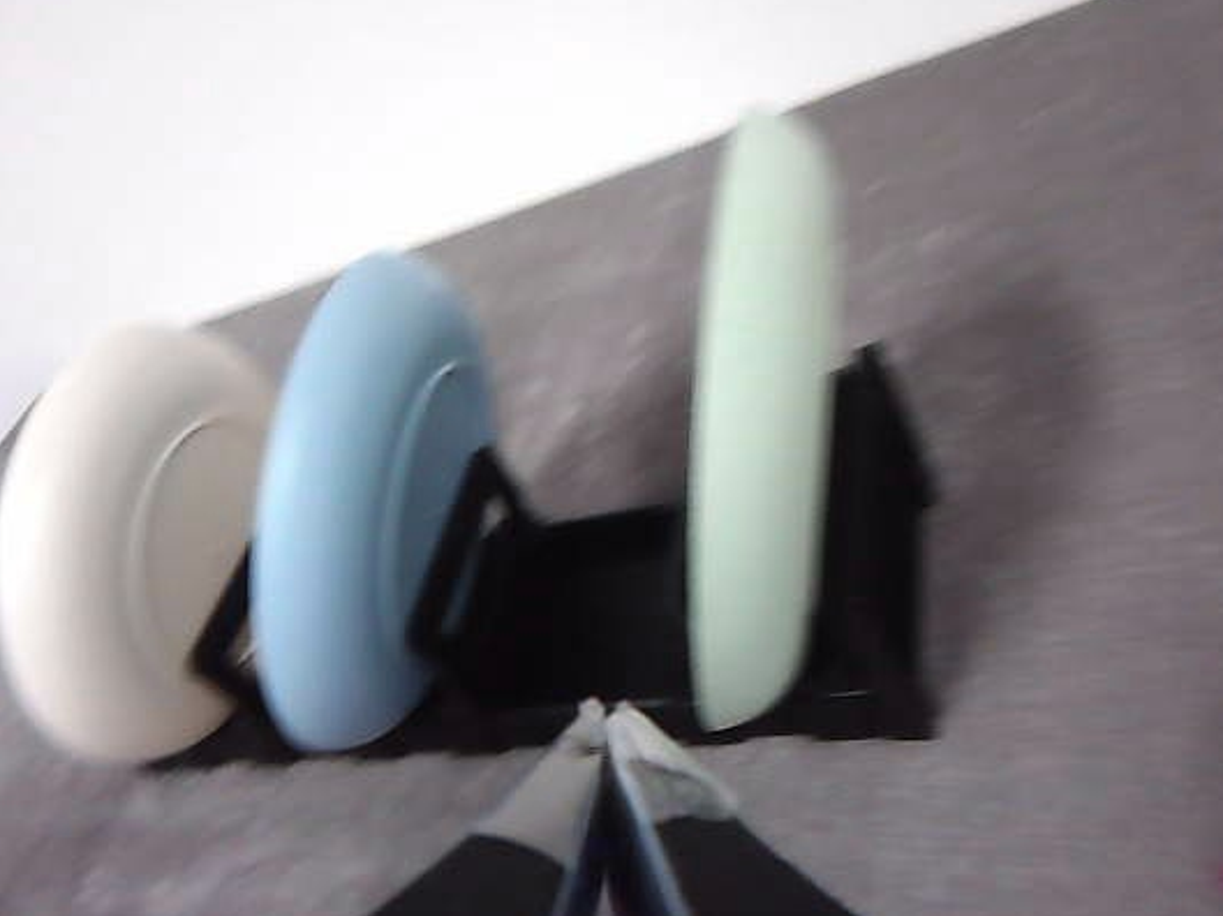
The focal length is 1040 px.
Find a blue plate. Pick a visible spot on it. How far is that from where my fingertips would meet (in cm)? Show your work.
Where the fingertips would meet: at (606, 739), depth ≈ 13.4 cm
Blue plate: at (387, 401), depth ≈ 34.1 cm
Ahead = object depth − fingertip depth = 34.1 − 13.4 = 20.7 cm
Right of the fingertips ≈ -7.2 cm
Down from the fingertips ≈ -7.1 cm
Distance = √(ahead² + right² + down²) = √(20.7² + (-7.2)² + (-7.1)²) = 23.0 cm
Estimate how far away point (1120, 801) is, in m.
0.310
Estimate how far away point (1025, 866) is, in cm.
31.1
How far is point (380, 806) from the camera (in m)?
0.448
